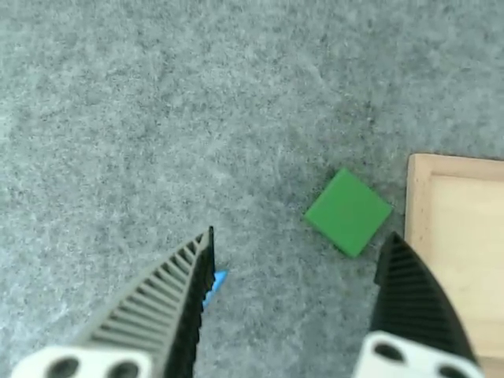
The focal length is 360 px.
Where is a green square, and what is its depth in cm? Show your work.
Location: (349, 210)
Endpoints: (321, 192), (373, 234)
Size in the image = √((373 - 321)² + (234 - 192)²) = 67 px
Physical size ≈ 3.4 cm
Distance = focal length · physical size / size in the image = 360 · 3.4 / 67 = 18.3 cm
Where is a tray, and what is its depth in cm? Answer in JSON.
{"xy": [456, 237], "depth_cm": 18.0}
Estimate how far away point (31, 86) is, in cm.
17.3
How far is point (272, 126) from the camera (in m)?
0.186
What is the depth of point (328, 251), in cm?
18.5
